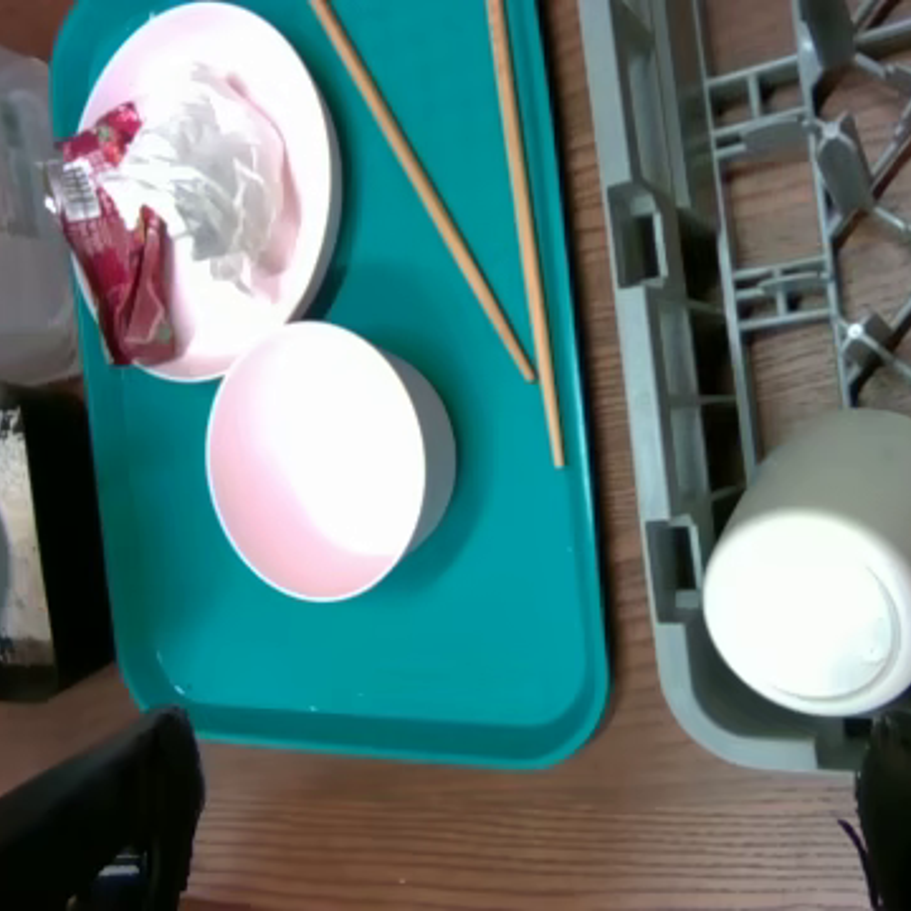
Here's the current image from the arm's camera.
Is the gripper's horizontal pixel coordinate smaller or larger than the white cup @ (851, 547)'s, when x is measured from the left edge of the camera image? Smaller.
Would pushing the white cup toward the gripper mean moving it leftward in the camera's view? Yes.
